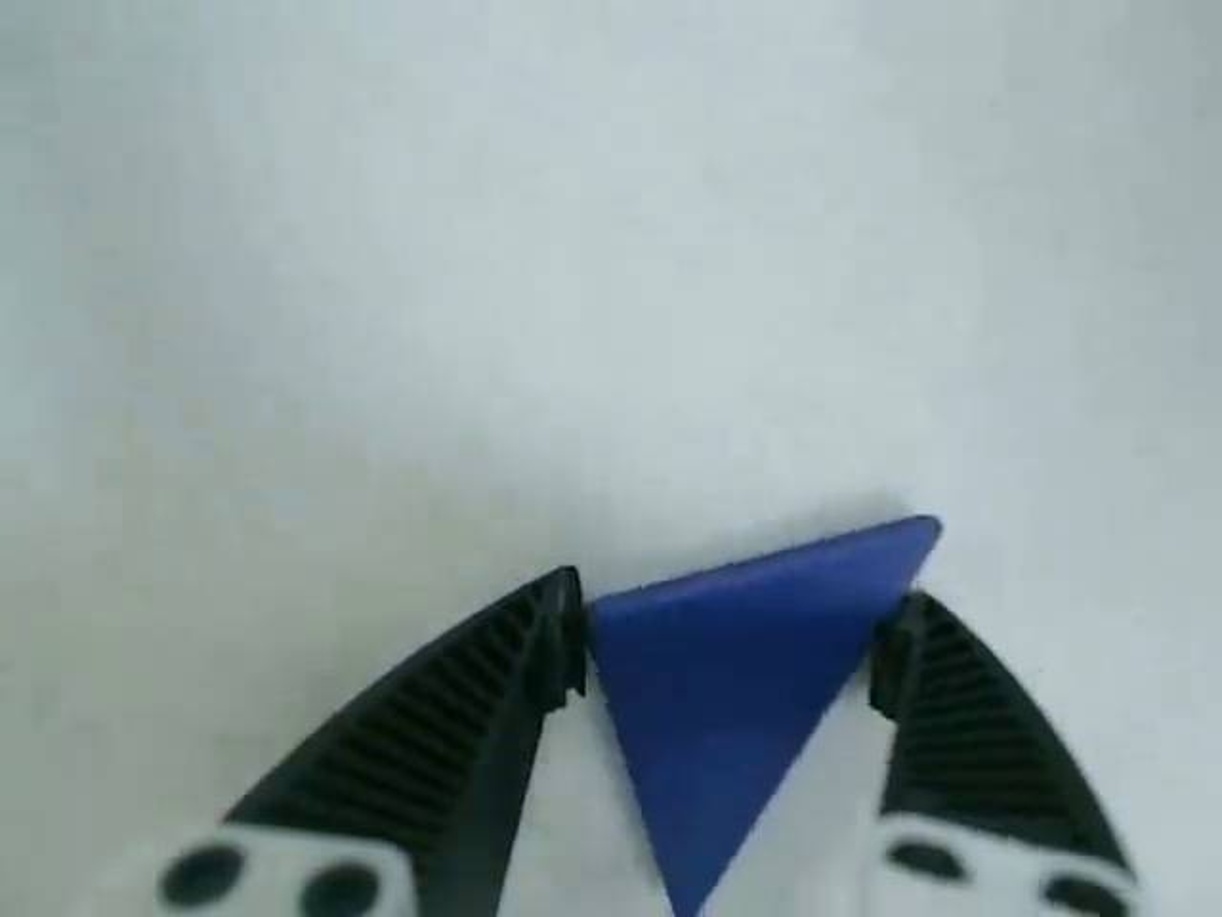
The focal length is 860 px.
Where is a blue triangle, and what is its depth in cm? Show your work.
Position in the image: (722, 663)
Edges: (616, 595), (817, 725)
Size in pixels = √((817 − 616)² + (725 − 595)²) = 239 px
Physical size ≈ 3.3 cm
Distance from the camera = focal length × physical size / size in pixels = 860 × 3.3 / 239 = 11.9 cm
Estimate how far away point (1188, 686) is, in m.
0.126
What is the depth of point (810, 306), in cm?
12.1
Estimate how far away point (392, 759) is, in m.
0.089
